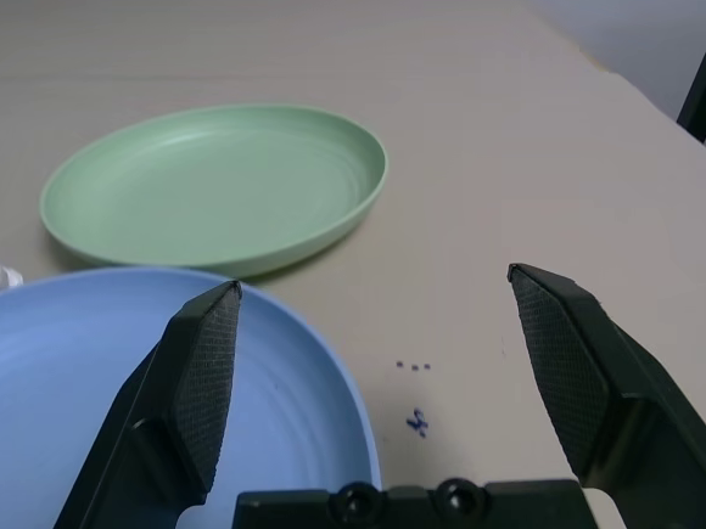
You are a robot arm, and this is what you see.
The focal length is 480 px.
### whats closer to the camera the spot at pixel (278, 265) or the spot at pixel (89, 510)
the spot at pixel (89, 510)

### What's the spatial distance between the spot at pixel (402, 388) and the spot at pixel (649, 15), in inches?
49.5 inches

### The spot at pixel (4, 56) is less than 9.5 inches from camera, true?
no

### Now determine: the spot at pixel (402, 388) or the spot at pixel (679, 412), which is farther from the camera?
the spot at pixel (402, 388)

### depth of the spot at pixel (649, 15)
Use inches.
42.5 inches

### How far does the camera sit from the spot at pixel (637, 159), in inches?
13.3 inches

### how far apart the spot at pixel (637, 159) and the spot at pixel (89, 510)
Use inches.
14.8 inches

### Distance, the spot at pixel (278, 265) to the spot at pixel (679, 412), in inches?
6.9 inches

